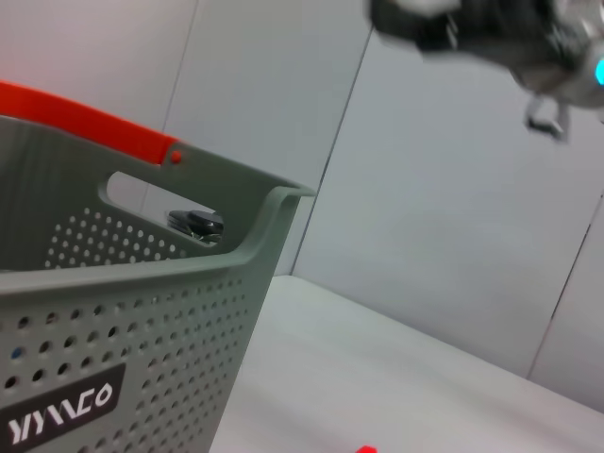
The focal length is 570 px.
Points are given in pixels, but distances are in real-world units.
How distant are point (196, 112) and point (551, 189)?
1.648 feet

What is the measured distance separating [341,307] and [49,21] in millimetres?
563

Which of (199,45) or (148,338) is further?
(199,45)

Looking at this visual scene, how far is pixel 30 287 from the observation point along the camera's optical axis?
16.8cm

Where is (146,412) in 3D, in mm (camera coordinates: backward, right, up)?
(-262, -68, -82)

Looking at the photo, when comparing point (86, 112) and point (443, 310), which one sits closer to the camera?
point (86, 112)

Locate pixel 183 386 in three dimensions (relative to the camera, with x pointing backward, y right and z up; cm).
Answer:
(-28.6, -5.6, -7.7)

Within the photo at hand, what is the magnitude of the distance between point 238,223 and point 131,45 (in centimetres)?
23.9

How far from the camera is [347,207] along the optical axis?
36.21 inches

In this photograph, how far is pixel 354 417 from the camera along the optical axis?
0.520 meters

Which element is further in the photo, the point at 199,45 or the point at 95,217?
the point at 199,45

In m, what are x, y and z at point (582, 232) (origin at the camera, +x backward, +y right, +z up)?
(-0.794, 0.392, -0.003)

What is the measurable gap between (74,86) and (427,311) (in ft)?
1.978

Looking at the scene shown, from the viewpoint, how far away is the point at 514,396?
71.6 centimetres

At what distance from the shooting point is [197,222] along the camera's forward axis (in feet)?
1.766

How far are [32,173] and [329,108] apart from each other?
0.526 meters

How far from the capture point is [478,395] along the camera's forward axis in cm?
68.0

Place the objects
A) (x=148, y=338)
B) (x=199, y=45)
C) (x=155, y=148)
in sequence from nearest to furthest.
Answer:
1. (x=148, y=338)
2. (x=155, y=148)
3. (x=199, y=45)

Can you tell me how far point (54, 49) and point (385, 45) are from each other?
560mm

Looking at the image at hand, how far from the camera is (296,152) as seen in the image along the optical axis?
839 millimetres

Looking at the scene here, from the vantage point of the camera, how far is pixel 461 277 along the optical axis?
857 millimetres

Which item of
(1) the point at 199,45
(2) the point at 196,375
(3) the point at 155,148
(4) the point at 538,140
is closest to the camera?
(2) the point at 196,375

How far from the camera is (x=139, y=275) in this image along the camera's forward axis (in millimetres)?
208
